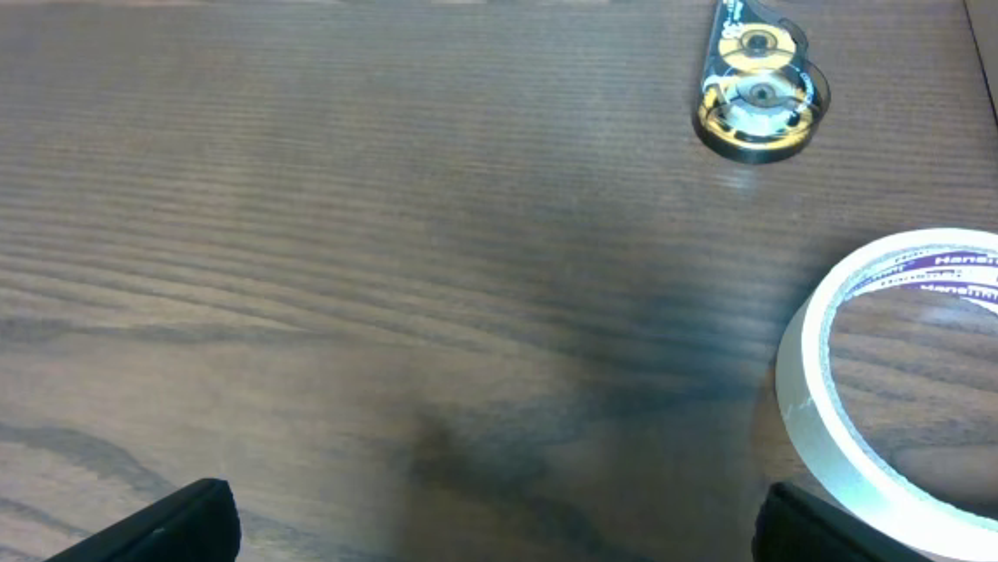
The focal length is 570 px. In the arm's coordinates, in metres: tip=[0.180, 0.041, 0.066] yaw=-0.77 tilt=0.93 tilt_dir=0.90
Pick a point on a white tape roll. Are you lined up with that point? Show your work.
White tape roll: pixel (979, 267)
Spot straight below the gripper: (522, 548)
Gap right in the image ~ 0.140 m
Gap up in the image ~ 0.076 m
Image right, in the arm's axes = (cos(yaw), sin(yaw)) = (cos(-0.77), sin(-0.77)) = (0.718, -0.696)
Image up, in the arm's axes = (-sin(yaw), cos(yaw)) = (0.696, 0.718)
Move = gap right * image right + gap up * image up = 0.140 * (0.718, -0.696) + 0.076 * (0.696, 0.718) = (0.153, -0.043) m
Target = tip + move = (0.180, 0.041) + (0.153, -0.043) = (0.333, -0.002) m
Distance to move = sqrt(0.153**2 + (-0.043)**2) = 0.159 m
Lined up (within 0.02 m)? 0.159 >= 0.02, so no
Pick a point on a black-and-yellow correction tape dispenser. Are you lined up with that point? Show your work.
Black-and-yellow correction tape dispenser: pixel (762, 87)
Spot straight below the gripper: (522, 548)
Gap right in the image ~ 0.095 m
Gap up in the image ~ 0.160 m
Image right, in the arm's axes = (cos(yaw), sin(yaw)) = (cos(-0.77), sin(-0.77)) = (0.718, -0.696)
Image up, in the arm's axes = (-sin(yaw), cos(yaw)) = (0.696, 0.718)
Move = gap right * image right + gap up * image up = 0.095 * (0.718, -0.696) + 0.160 * (0.696, 0.718) = (0.180, 0.049) m
Target = tip + move = (0.180, 0.041) + (0.180, 0.049) = (0.360, 0.090) m
Distance to move = sqrt(0.180**2 + 0.049**2) = 0.187 m
Lined up (within 0.02 m)? 0.187 >= 0.02, so no
